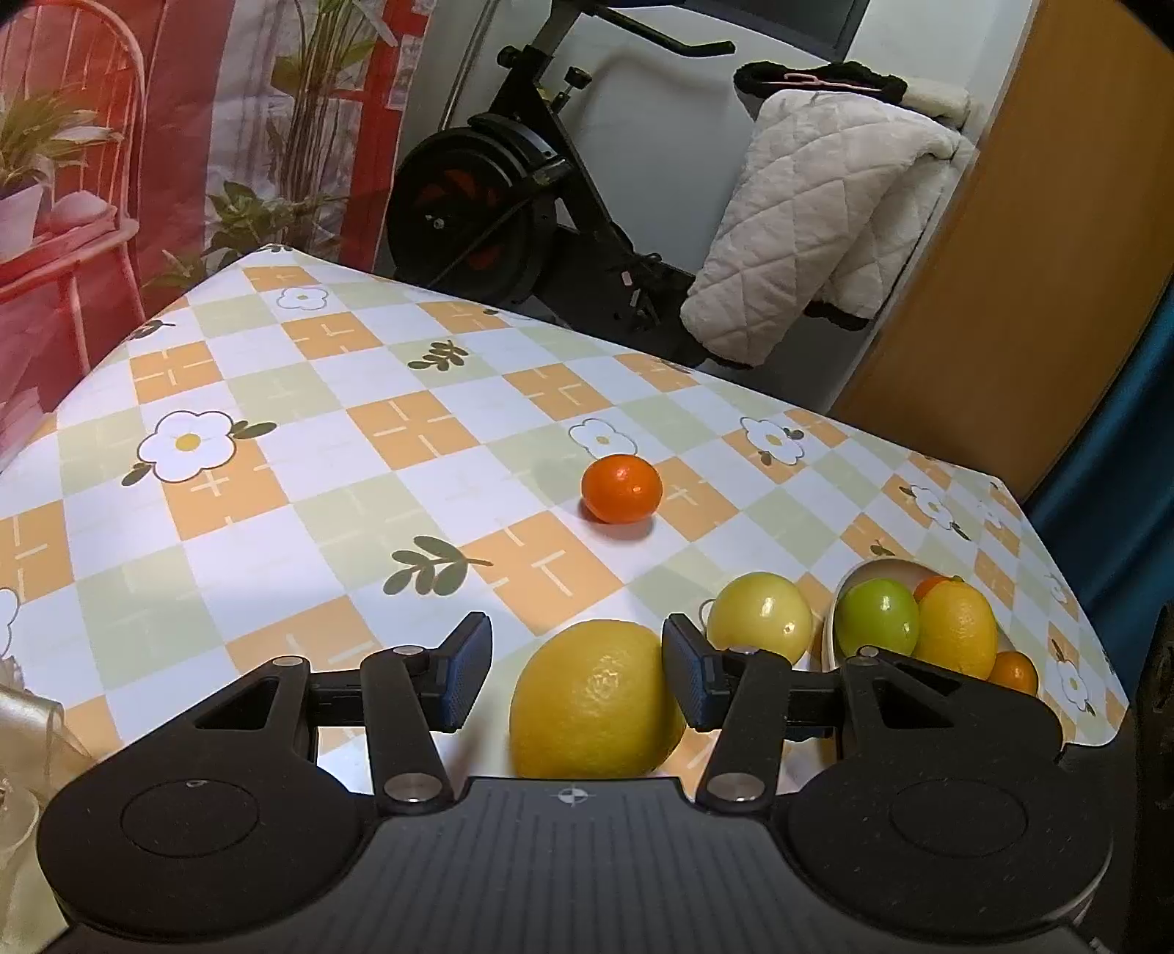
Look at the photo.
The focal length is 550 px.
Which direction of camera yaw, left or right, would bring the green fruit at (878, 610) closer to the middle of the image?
right
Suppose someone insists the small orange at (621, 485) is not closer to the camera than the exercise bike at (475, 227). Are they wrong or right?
wrong
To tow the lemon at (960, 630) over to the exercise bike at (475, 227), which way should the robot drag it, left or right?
left
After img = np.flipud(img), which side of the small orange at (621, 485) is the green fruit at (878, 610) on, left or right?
right
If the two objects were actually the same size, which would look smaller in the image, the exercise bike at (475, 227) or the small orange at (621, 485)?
the exercise bike
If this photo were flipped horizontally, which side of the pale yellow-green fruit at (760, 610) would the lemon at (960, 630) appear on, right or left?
left
